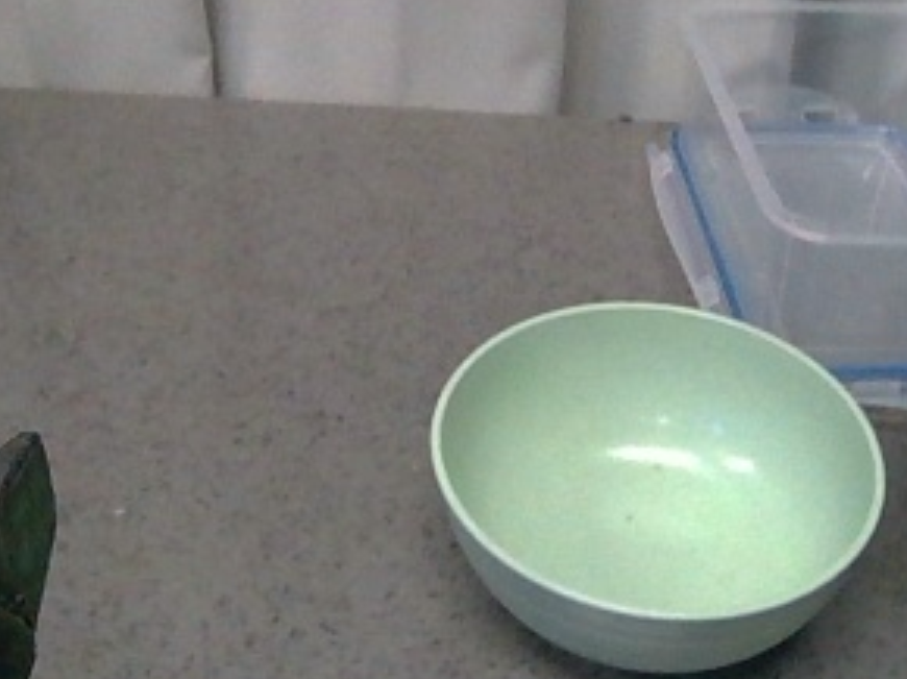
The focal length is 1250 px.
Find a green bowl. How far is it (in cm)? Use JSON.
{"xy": [658, 474], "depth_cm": 42.9}
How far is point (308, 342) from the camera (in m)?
0.515
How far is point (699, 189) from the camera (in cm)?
58.2
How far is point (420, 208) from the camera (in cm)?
60.8
